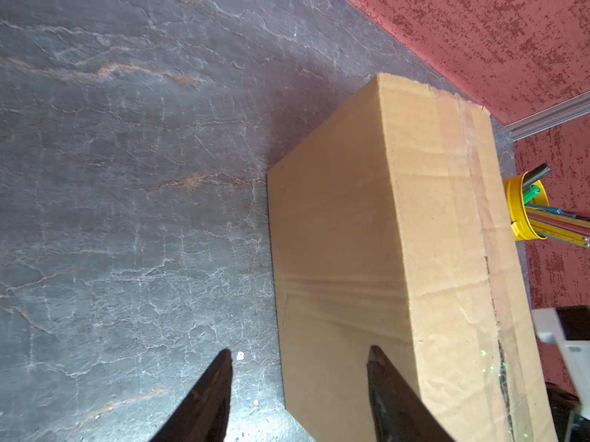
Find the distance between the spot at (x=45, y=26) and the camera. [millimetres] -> approx. 207 millimetres
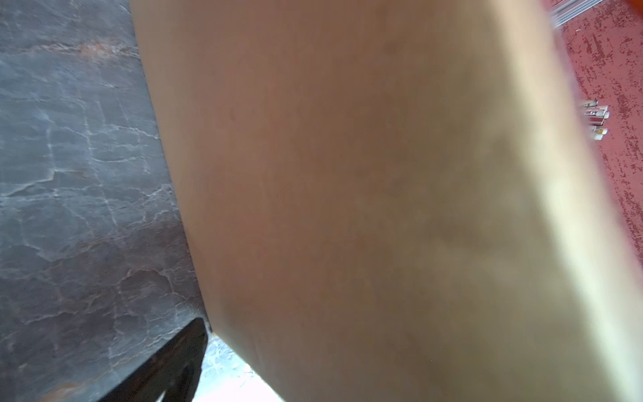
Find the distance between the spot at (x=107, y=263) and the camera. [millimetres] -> approx. 119 millimetres
